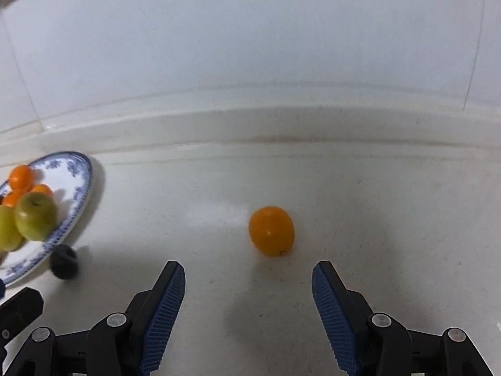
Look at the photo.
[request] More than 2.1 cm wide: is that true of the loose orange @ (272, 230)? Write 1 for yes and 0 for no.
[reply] 1
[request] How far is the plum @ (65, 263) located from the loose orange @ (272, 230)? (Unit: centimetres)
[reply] Roughly 16.7 cm in a straight line.
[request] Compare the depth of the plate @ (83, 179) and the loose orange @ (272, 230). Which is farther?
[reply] My answer is the plate.
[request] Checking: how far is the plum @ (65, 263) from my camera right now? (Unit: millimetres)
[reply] It's roughly 181 mm from the lens.
